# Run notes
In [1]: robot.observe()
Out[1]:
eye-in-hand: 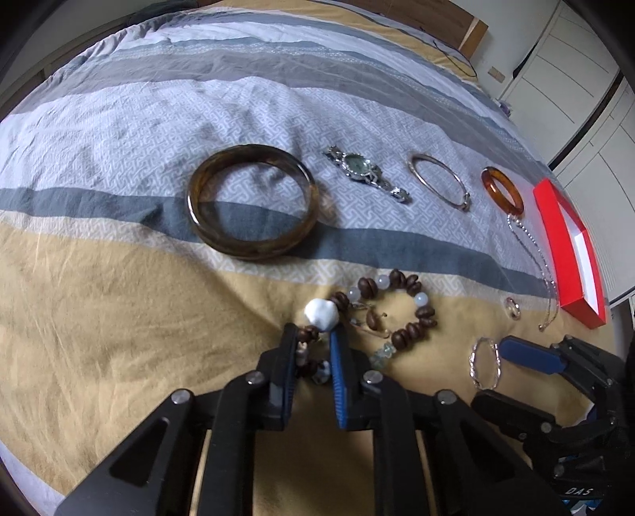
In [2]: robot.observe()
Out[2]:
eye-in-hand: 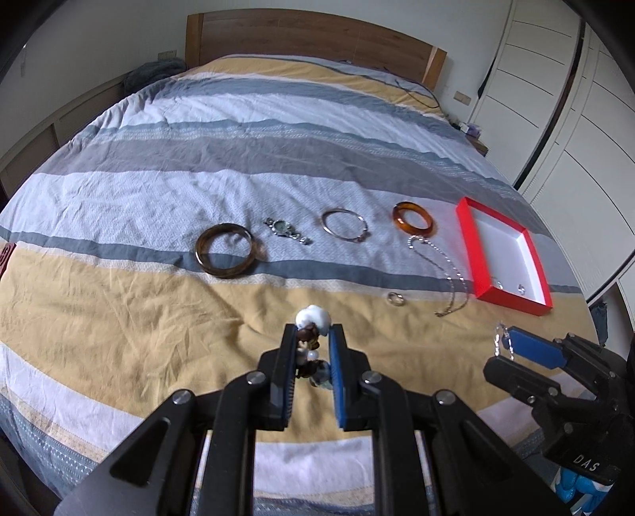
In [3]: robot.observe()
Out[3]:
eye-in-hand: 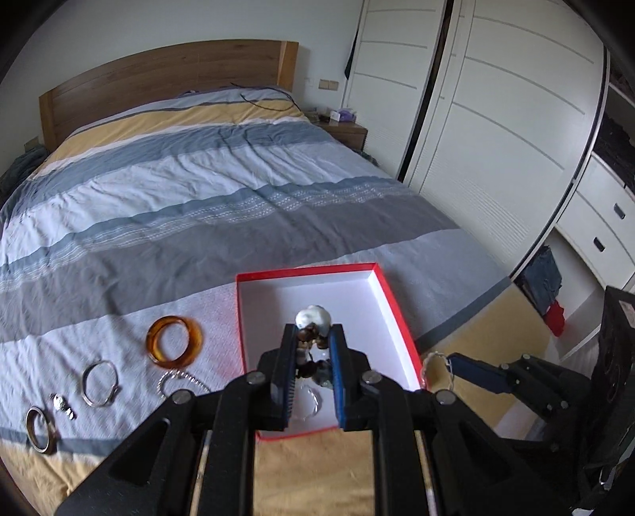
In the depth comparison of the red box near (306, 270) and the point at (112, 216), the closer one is the red box near (306, 270).
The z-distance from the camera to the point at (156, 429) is 49 millimetres.
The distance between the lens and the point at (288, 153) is 736 millimetres.
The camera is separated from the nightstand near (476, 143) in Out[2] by 1379 millimetres.
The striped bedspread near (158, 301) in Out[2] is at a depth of 216 millimetres.
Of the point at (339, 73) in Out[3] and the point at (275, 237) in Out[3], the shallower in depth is the point at (275, 237) in Out[3].
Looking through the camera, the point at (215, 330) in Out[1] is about 93 millimetres away.
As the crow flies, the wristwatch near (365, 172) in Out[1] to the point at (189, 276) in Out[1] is 129 millimetres.
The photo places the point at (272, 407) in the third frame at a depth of 70 millimetres.
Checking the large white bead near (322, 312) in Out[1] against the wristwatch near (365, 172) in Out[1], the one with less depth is the large white bead.
